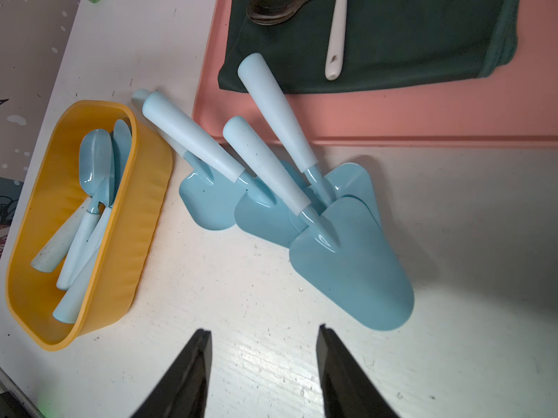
Q: Estimate the camera's range to the spot at pixel column 21, row 307.
Options: 6.6 inches | 9.8 inches | 14.4 inches
A: 9.8 inches
Q: between the spot at pixel column 357, row 365 and the spot at pixel column 306, row 170 which is further from camera
Options: the spot at pixel column 357, row 365 | the spot at pixel column 306, row 170
A: the spot at pixel column 306, row 170
Q: What's farther from the viewpoint: the spot at pixel column 62, row 149 or the spot at pixel column 316, row 184?
Options: the spot at pixel column 62, row 149 | the spot at pixel column 316, row 184
A: the spot at pixel column 62, row 149
Q: distance the spot at pixel column 424, row 368 and the spot at pixel column 306, row 170
Options: 2.9 inches | 6.3 inches
A: 6.3 inches
